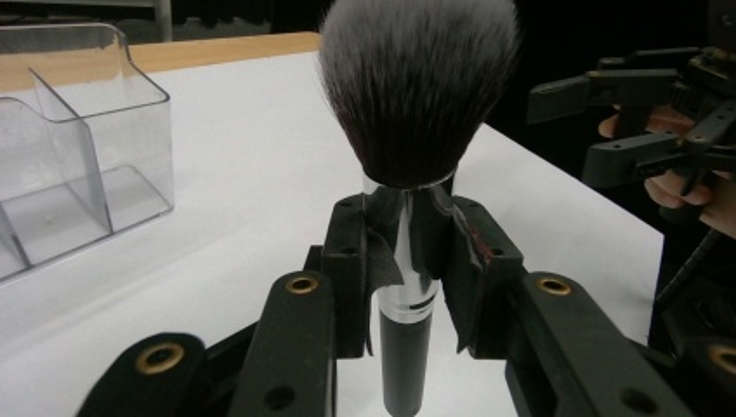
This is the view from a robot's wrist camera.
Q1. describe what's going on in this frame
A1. A black two-jaw gripper is holding a fluffy makeup brush upright by its shiny metal collar, above a white surface. A clear plastic divided organizer sits on the left, and on the right a hand is partly visible behind another black gripper-like mechanism.

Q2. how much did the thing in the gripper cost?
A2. Can't tell its price from a photo.

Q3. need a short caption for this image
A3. Robot gripper holding a makeup brush upright over a white tabletop near a clear organizer.

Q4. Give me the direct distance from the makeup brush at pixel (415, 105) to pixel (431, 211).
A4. Approximately 2.5 cm

